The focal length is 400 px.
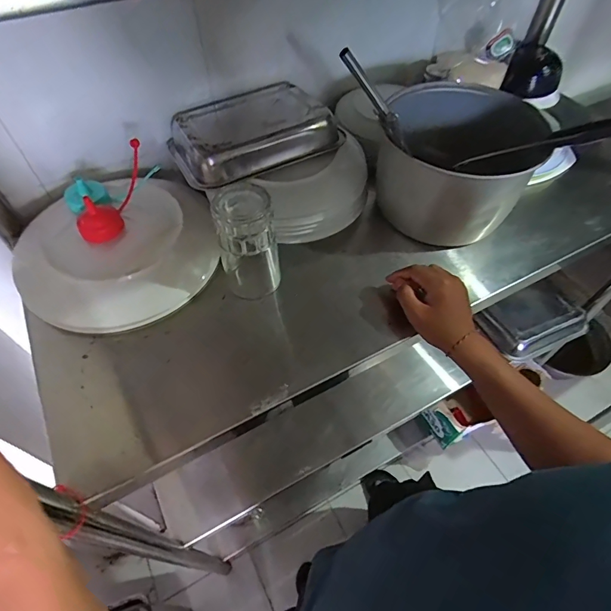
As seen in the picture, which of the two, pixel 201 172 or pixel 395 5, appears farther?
pixel 395 5

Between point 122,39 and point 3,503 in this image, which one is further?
point 122,39

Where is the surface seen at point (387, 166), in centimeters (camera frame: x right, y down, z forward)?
(11.5, -19.5, 56.8)

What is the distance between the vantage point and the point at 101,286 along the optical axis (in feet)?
1.746

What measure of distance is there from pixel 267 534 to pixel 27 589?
1149 millimetres

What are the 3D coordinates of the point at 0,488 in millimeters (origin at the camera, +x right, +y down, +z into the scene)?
(-198, 118, 261)

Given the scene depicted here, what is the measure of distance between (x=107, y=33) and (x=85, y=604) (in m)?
0.688

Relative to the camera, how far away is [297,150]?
2.010 feet

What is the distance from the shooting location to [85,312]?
20.74 inches

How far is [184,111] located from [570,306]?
3.110 feet

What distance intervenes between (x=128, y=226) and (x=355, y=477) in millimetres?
1120

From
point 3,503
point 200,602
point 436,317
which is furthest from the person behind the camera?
point 200,602

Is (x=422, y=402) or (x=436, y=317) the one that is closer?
(x=436, y=317)

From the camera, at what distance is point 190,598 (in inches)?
48.91

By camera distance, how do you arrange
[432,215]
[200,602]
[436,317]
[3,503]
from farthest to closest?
[200,602], [432,215], [436,317], [3,503]

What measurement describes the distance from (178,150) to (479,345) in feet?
1.745

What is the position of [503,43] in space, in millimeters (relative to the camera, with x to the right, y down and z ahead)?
(363, -480, 740)

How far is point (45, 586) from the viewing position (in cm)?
26.6

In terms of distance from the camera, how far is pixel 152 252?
58.2cm

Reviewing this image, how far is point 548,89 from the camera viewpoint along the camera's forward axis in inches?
32.99

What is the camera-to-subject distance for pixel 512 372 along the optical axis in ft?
1.597

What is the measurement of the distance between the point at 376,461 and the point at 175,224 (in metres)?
1.065

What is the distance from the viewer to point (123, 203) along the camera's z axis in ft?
1.977
